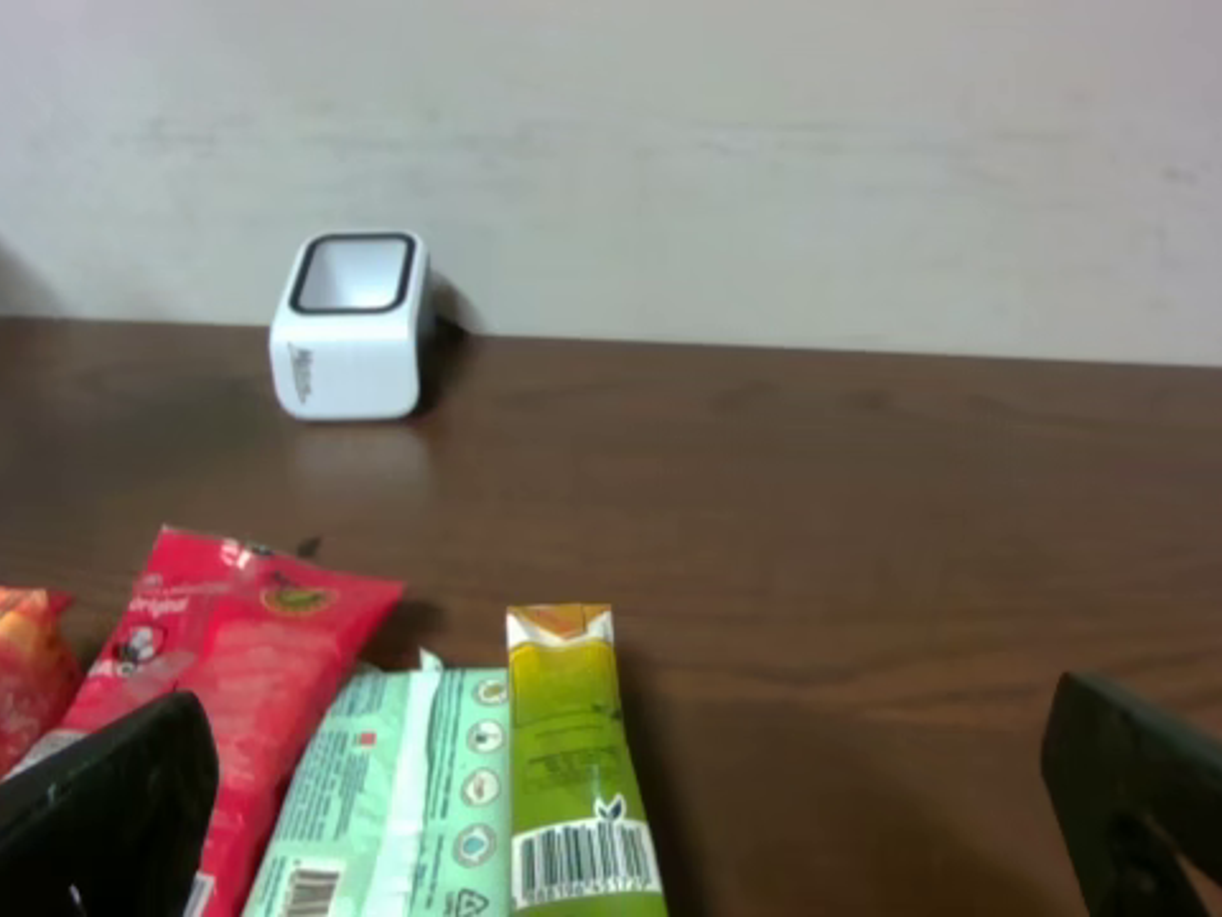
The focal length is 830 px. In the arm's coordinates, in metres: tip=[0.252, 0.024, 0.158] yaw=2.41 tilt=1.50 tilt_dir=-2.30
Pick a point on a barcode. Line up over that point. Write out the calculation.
Barcode: pixel (579, 857)
Where the gripper would land: below the picture
Gap right in the picture: about -0.011 m
Gap up in the picture: about 0.061 m
Picture right, in the arm's axes = (cos(yaw), sin(yaw)) = (cos(2.41), sin(2.41)) = (-0.744, 0.668)
Picture up, in the arm's axes = (-sin(yaw), cos(yaw)) = (-0.668, -0.744)
Move = gap right * picture right + gap up * picture up = -0.011 * (-0.744, 0.668) + 0.061 * (-0.668, -0.744) = (-0.033, -0.053) m
Target = tip + move = (0.252, 0.024) + (-0.033, -0.053) = (0.219, -0.029) m
Length of the move = sqrt((-0.033)^2 + (-0.053)^2) = 0.062 m
Lined up to begin with (within 0.02 m)? 0.062 >= 0.02, so no
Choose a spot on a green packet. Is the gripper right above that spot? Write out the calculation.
Green packet: pixel (393, 826)
Where the gripper would land: below the picture
Gap right in the picture: about -0.070 m
Gap up in the picture: about 0.097 m
Picture right, in the arm's axes = (cos(yaw), sin(yaw)) = (cos(2.41), sin(2.41)) = (-0.744, 0.668)
Picture up, in the arm's axes = (-sin(yaw), cos(yaw)) = (-0.668, -0.744)
Move = gap right * picture right + gap up * picture up = -0.070 * (-0.744, 0.668) + 0.097 * (-0.668, -0.744) = (-0.013, -0.119) m
Target = tip + move = (0.252, 0.024) + (-0.013, -0.119) = (0.239, -0.095) m
Length of the move = sqrt((-0.013)^2 + (-0.119)^2) = 0.120 m
Lined up (within 0.02 m)? 0.120 >= 0.02, so no
